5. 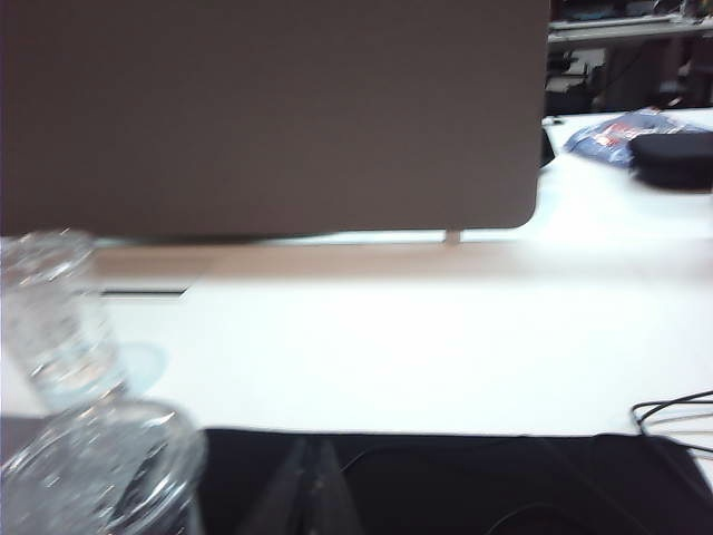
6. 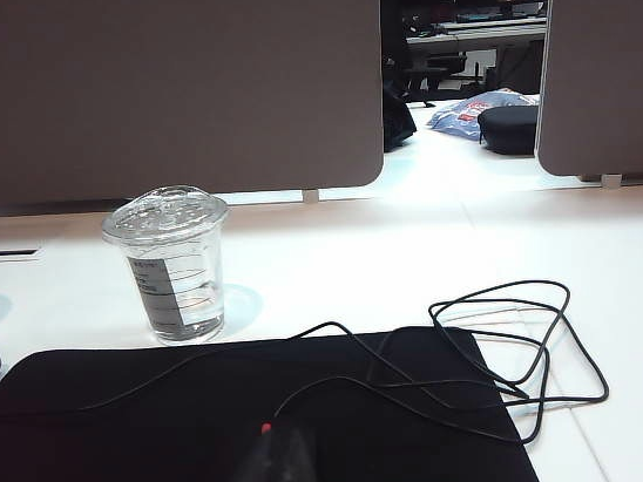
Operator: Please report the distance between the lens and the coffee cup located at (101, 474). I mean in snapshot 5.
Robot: 228 millimeters
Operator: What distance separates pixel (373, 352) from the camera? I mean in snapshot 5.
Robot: 483 millimeters
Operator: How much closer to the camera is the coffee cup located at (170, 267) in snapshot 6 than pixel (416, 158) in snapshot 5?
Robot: 223 millimeters
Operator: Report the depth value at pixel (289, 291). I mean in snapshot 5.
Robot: 607 millimeters
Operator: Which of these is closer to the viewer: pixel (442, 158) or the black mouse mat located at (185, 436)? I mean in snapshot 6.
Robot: the black mouse mat located at (185, 436)
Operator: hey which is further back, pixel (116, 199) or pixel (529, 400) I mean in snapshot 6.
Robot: pixel (116, 199)
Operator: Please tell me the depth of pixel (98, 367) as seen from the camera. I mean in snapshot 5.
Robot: 416 millimeters
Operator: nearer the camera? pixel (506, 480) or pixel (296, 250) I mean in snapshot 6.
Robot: pixel (506, 480)
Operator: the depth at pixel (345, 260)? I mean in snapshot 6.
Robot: 579 millimeters
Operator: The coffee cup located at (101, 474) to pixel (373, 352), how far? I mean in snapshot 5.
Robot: 285 millimeters
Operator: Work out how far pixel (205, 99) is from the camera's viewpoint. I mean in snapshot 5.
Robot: 623 millimeters
